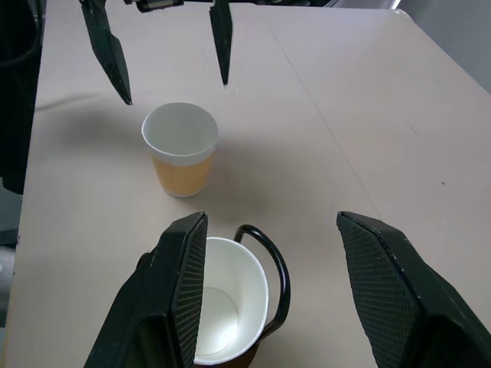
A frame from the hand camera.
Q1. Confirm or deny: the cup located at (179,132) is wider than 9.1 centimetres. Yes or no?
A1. no

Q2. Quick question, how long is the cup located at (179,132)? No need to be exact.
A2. 10 centimetres

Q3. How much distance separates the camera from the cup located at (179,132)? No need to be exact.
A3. 33 centimetres

